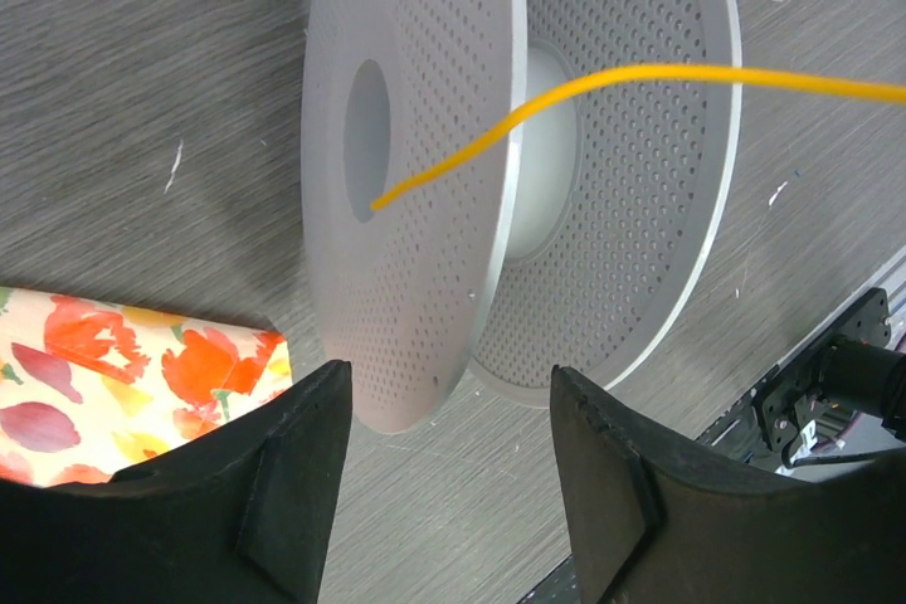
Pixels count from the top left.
Sideways move to line up with the perforated plastic spool at [589, 296], please. Report lengths in cm.
Answer:
Right: 4.6 cm.
how far till the fingertips are even with the perforated plastic spool at [589, 296]
Report lengths in cm.
Answer:
3.4 cm.
What lateral offset separates the flowered cloth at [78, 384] from the gripper's fingertips, in cm?
Answer:
Left: 16.6 cm.
please estimate depth for the flowered cloth
Report lengths in cm.
Answer:
24.0 cm.
